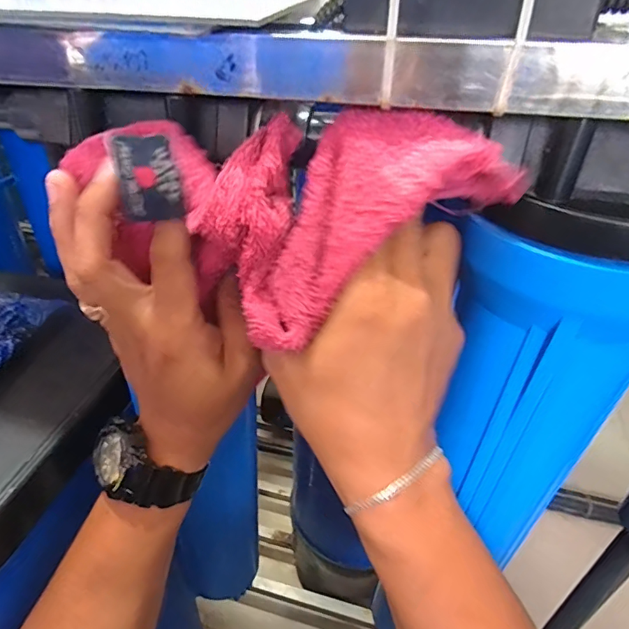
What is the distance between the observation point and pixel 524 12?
0.653 feet

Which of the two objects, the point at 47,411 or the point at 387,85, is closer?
the point at 387,85

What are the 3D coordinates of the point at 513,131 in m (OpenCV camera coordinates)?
(0.089, -0.081, 0.236)

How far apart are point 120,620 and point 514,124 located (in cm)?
35.4

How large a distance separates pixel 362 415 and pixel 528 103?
0.487 feet

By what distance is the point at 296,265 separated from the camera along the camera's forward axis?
219 millimetres

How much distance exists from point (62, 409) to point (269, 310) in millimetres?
243

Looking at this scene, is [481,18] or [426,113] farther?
[426,113]

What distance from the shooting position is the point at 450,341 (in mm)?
248

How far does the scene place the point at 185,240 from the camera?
0.233m

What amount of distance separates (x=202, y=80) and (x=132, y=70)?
1.46 inches

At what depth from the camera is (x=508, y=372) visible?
0.893 ft

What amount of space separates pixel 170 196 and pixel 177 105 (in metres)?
0.058

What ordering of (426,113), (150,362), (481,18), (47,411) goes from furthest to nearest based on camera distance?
(47,411)
(150,362)
(426,113)
(481,18)

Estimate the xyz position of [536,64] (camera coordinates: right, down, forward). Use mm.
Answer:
(85, -96, 206)

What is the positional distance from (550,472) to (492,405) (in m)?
0.092

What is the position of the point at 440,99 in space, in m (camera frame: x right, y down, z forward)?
(0.052, -0.089, 0.218)

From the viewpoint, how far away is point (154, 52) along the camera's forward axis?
0.230 metres

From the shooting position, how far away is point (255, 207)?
0.691ft

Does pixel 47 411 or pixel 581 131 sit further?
pixel 47 411

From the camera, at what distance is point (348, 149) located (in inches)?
9.00

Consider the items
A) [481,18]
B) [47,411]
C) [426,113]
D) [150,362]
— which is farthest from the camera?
[47,411]

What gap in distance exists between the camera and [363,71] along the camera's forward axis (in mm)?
217
